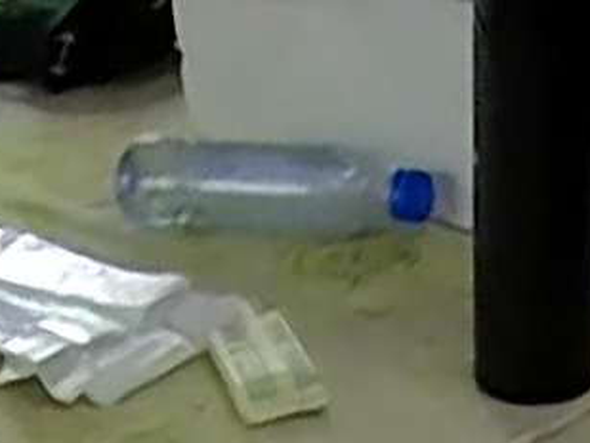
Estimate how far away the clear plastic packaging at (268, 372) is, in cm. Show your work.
Edge pixels: (246, 303), (301, 414)
True size ≈ 6.6 cm
Apparent size = √((301 - 246)² + (414 - 303)²) = 124 px
Focal length ≈ 1460 px
Depth = focal length × true size / apparent size = 1460 × 6.6 / 124 = 77.7 cm
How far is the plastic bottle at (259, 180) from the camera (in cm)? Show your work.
Edge pixels: (114, 180), (437, 198)
True size ≈ 21.4 cm
Apparent size = √((437 - 114)² + (198 - 180)²) = 324 px
Depth = focal length × true size / apparent size = 1460 × 21.4 / 324 = 96.4 cm
